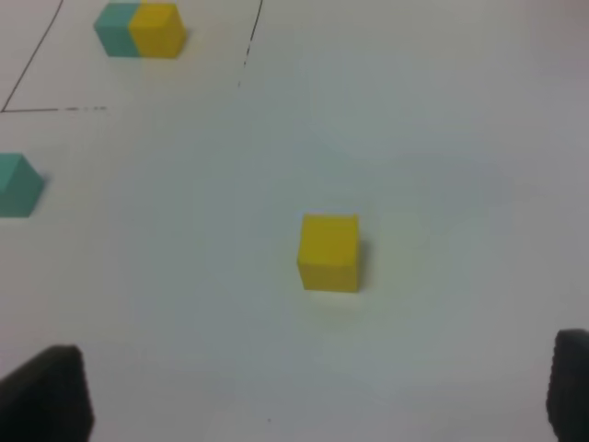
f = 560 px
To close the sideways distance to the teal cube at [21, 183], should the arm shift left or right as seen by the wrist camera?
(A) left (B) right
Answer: A
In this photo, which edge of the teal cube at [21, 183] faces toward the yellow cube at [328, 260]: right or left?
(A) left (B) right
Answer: B
